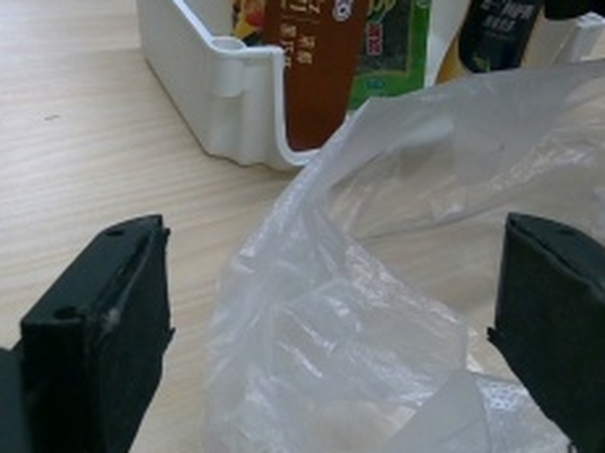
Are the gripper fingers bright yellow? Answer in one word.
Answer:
No
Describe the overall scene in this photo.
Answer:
A translucent plastic bag lies open and crumpled on a light wooden surface between two black gripper fingers. Behind it is a white plastic bin holding packaged items, including a brown package and a green one.
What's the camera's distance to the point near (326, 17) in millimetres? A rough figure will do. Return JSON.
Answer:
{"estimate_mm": 294}
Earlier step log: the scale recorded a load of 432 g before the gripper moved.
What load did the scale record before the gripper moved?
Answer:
432 g
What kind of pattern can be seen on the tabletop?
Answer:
Light wood grain
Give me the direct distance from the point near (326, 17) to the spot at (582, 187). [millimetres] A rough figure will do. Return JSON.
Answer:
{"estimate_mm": 166}
